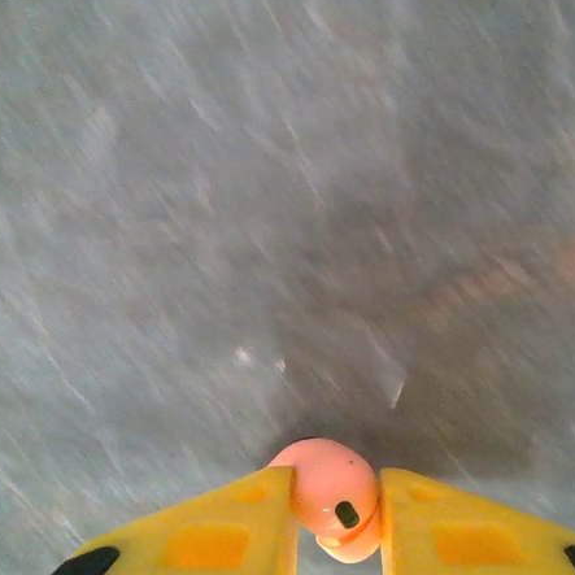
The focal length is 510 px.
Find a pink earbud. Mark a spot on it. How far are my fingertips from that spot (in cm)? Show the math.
Where the fingertips would meet: pixel (340, 491), depth ~ 9.3 cm
Pink earbud: pixel (327, 484), depth ~ 8.7 cm
Forward = object depth - fingertip depth = 8.7 - 9.3 = -0.6 cm
Right of the fingertips ~ -0.2 cm
Down from the fingertips ~ -0.4 cm
Straight-line distance = sqrt(forward**2 + right**2 + down**2) = sqrt((-0.6)**2 + (-0.2)**2 + (-0.4)**2) = 0.7 cm
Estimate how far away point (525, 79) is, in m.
0.066
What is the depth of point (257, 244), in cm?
8.5
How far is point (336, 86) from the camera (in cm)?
7.2
